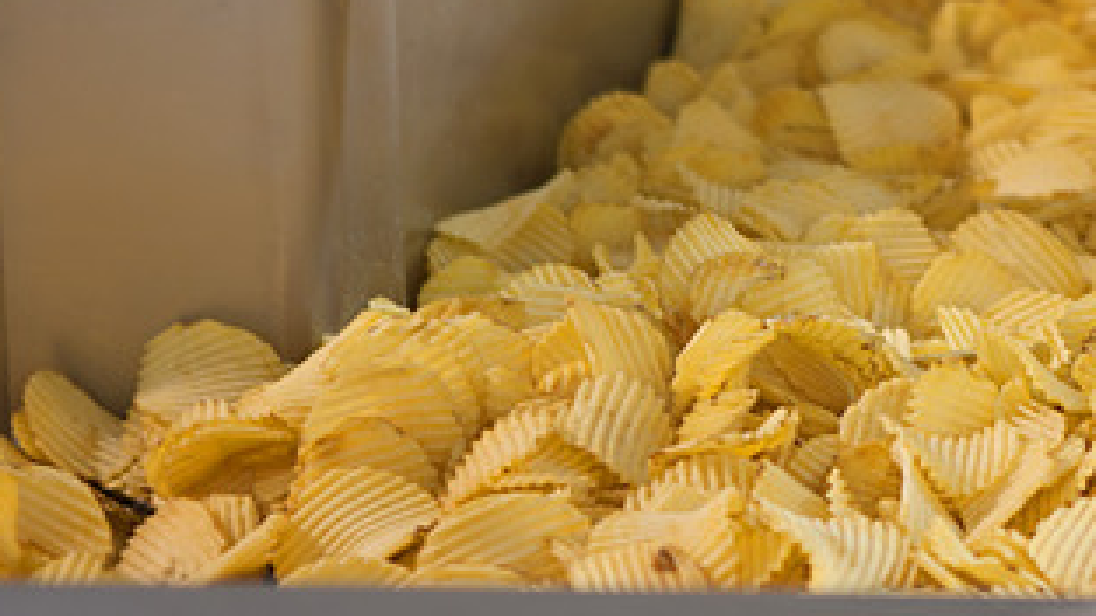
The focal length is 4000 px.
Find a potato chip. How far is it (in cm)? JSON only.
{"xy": [505, 533], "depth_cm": 117.8}
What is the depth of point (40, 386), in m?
1.275
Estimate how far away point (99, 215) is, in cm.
129.0
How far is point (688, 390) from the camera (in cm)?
126.7
